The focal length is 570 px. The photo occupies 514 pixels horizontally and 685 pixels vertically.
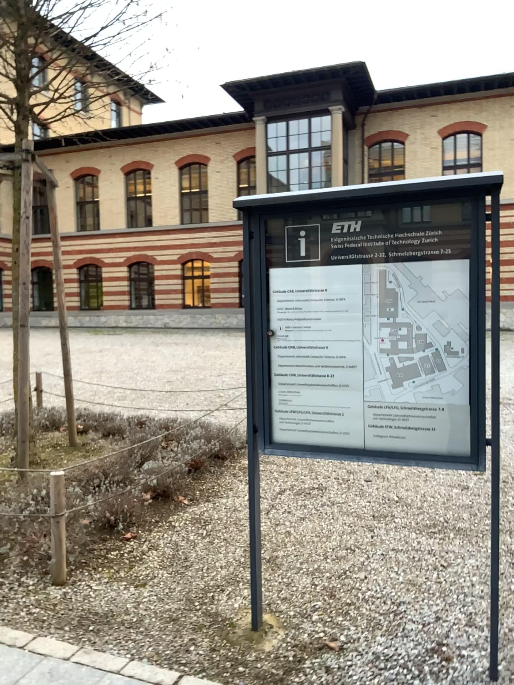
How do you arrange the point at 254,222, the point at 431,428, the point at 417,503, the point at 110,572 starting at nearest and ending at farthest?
the point at 431,428
the point at 254,222
the point at 110,572
the point at 417,503

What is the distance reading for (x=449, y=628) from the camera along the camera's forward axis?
2645mm

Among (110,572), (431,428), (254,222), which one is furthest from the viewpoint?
(110,572)

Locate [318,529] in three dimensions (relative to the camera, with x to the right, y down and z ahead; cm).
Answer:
(40, 124, 363)

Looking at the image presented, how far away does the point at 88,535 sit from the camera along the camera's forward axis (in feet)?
11.6

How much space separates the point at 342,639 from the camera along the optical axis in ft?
8.40

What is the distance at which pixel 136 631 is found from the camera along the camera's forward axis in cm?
261

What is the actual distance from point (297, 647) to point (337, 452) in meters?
0.88

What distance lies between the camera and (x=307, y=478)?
4551 millimetres

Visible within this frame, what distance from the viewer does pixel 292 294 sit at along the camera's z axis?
2533 millimetres

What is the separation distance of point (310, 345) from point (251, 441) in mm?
510

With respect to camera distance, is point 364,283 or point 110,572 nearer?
point 364,283

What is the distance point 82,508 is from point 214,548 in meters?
0.86

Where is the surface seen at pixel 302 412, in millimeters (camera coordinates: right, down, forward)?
(208, 344, 2553)

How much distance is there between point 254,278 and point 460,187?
36.9 inches

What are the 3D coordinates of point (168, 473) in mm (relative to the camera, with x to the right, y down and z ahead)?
(-669, 1064, 4391)

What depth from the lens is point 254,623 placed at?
263cm

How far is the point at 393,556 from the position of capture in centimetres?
331

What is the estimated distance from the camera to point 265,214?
2.53 meters

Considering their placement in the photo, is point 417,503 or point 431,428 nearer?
point 431,428

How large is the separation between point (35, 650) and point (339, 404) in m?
1.67

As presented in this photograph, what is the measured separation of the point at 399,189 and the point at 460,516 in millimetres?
2582
